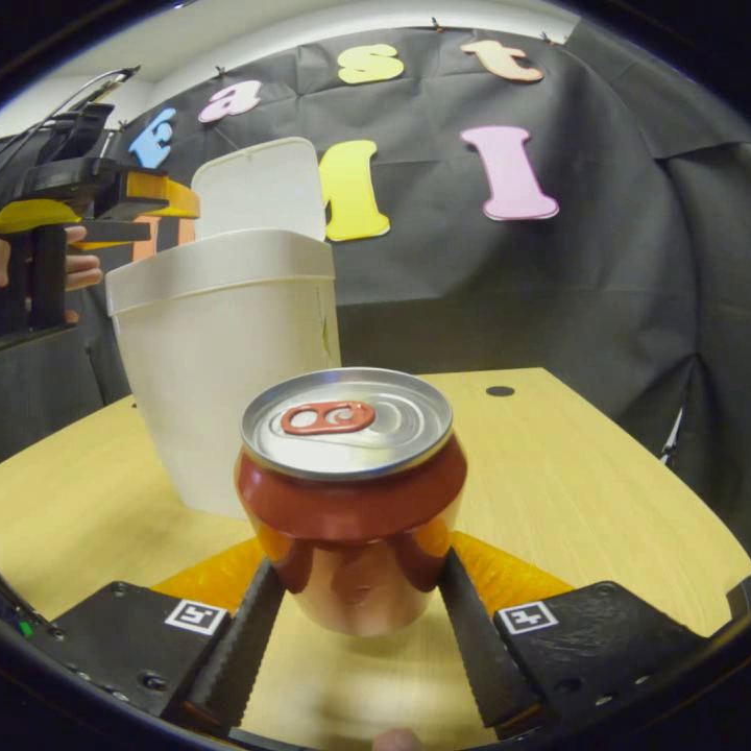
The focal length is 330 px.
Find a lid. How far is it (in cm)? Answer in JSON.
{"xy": [349, 424], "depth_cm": 8.3}
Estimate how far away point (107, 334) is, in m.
0.90
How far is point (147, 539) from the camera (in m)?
0.26
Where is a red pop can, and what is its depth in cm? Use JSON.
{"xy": [349, 473], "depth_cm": 6.8}
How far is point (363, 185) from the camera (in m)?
0.64
